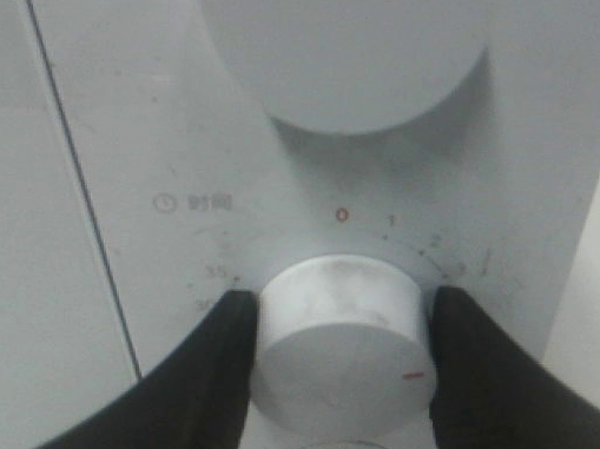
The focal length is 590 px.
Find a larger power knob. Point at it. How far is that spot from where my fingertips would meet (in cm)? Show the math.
Where the fingertips would meet: pixel (338, 330), depth ≈ 12.0 cm
Larger power knob: pixel (344, 18), depth ≈ 7.2 cm
Forward = object depth - fingertip depth = 7.2 - 12.0 = -4.8 cm
Right of the fingertips ≈ 0.1 cm
Down from the fingertips ≈ -5.1 cm
Total distance = sqrt(forward^2 + right^2 + down^2) = sqrt((-4.8)^2 + 0.1^2 + (-5.1)^2) = 7.0 cm
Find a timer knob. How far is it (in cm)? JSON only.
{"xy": [340, 343], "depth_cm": 10.6}
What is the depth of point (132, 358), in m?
0.13
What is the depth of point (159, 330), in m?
0.13
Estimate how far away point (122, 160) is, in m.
0.10
